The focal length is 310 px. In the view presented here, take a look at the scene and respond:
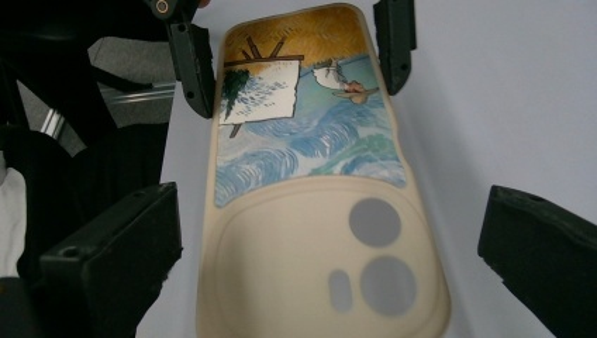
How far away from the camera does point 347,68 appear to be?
5.74 inches

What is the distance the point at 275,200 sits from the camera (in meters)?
0.115

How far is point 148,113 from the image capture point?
38.12 inches

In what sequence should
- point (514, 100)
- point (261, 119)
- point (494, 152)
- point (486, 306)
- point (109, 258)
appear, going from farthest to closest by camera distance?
point (514, 100) > point (494, 152) > point (486, 306) > point (261, 119) > point (109, 258)

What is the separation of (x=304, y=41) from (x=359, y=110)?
5.2 cm

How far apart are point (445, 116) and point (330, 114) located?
194 millimetres

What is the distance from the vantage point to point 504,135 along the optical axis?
0.266m

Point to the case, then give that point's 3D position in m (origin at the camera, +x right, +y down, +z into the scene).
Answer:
[317,233], at (0.007, 0.023, 0.109)

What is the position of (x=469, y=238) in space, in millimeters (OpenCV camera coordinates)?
(126, 51, 223)

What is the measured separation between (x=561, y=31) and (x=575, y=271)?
1.277 feet

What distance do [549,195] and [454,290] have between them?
114 millimetres

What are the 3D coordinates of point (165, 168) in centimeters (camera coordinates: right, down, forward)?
(-11.9, 0.0, 27.4)

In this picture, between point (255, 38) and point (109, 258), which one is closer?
point (109, 258)

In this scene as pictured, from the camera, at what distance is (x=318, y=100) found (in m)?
0.137

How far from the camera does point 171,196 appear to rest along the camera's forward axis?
7.9 centimetres

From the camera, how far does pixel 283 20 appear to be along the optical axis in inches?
6.54

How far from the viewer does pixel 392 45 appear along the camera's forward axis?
129 millimetres

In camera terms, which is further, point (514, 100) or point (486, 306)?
point (514, 100)
